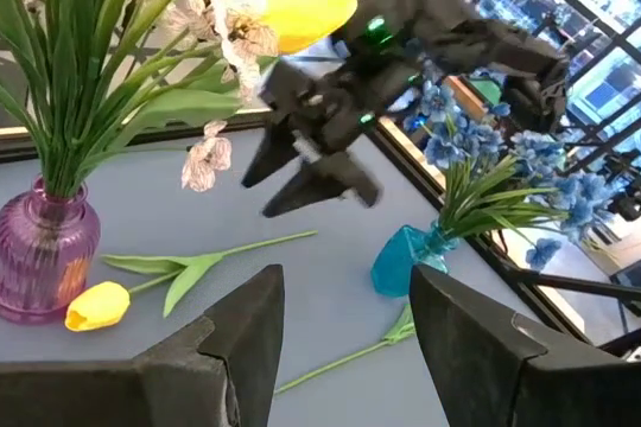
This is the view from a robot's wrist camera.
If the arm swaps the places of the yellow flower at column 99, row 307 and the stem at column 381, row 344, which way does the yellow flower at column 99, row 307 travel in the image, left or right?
right
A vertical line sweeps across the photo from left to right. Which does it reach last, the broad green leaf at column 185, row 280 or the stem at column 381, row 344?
the stem
